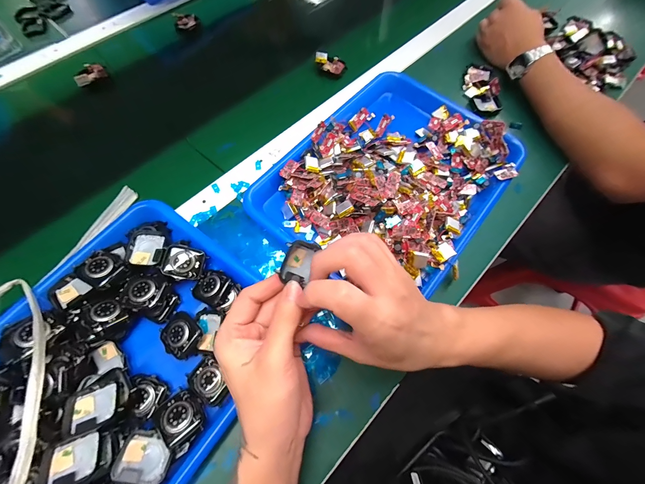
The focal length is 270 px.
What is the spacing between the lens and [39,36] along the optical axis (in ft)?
1.590

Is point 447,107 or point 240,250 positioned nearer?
point 240,250

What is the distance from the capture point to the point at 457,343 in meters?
0.238

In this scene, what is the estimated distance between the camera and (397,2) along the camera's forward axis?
962 millimetres

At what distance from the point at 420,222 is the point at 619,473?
0.896ft

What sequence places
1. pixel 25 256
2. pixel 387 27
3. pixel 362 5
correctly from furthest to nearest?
pixel 362 5
pixel 387 27
pixel 25 256

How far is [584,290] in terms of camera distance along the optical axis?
0.643 metres

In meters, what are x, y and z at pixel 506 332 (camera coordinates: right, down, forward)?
(0.182, 0.090, 0.268)

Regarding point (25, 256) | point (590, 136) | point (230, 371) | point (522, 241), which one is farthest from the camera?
point (522, 241)

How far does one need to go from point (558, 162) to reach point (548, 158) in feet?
0.066

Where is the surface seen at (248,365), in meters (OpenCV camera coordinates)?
(-0.053, 0.089, 0.196)

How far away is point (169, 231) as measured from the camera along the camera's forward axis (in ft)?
1.104

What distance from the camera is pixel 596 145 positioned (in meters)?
0.376

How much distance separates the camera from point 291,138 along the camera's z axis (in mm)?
412

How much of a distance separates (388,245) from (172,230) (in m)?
0.264

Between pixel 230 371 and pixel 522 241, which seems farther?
pixel 522 241

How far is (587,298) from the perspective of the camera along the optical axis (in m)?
0.656

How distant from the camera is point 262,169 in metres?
0.388

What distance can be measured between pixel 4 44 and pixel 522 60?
86.8cm

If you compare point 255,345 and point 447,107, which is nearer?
point 255,345

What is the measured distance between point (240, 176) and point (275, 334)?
260mm

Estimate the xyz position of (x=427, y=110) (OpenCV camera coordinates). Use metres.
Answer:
(0.164, -0.205, 0.422)

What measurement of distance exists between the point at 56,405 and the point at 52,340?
6.1cm
